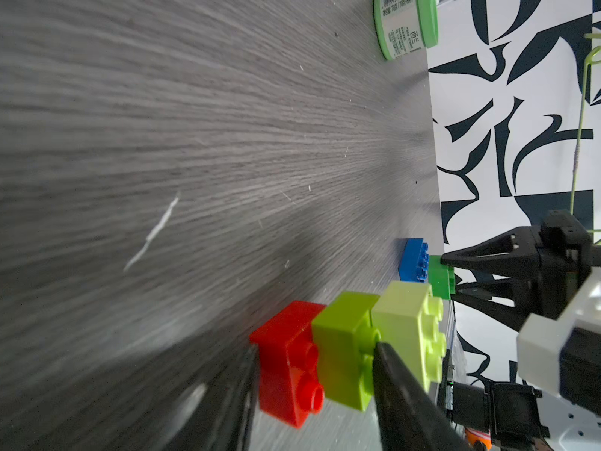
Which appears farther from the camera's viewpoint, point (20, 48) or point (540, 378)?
point (540, 378)

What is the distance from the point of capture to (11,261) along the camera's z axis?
4.8 centimetres

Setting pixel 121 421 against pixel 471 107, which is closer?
pixel 121 421

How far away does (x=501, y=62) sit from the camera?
53.0 centimetres

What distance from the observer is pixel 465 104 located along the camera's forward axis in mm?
576

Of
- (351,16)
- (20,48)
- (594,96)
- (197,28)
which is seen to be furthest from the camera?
(594,96)

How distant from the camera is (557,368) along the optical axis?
0.439 ft

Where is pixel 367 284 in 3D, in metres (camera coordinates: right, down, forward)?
(0.052, 0.042, 0.194)

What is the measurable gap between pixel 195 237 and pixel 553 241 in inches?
10.05

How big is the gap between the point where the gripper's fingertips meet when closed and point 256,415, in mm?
27

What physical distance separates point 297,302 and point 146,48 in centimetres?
9.7

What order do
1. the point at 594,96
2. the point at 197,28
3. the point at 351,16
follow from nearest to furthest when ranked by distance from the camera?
the point at 197,28
the point at 351,16
the point at 594,96

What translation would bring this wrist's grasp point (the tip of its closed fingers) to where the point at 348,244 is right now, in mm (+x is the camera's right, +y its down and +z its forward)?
(30, -37, 72)

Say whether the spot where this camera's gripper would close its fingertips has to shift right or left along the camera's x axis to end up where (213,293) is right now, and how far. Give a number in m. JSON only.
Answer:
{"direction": "left", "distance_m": 0.031}

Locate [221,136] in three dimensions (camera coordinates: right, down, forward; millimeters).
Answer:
(-27, -28, 85)

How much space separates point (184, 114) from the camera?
7.5cm

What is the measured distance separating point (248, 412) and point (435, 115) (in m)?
0.705

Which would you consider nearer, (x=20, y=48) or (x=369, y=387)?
(x=20, y=48)

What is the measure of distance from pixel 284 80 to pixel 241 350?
0.352ft

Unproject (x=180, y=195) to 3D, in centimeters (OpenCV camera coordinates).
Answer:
(-3.5, -0.8, 7.4)

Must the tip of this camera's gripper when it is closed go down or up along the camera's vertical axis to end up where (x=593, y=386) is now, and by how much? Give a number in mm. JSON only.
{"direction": "down", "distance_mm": 26}

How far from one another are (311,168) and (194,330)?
87 millimetres

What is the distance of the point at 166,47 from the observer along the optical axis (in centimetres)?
7.1

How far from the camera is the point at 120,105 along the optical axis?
0.062 metres

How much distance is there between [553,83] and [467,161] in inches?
7.77

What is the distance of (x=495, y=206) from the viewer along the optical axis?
1.933ft

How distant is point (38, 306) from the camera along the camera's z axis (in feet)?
0.167
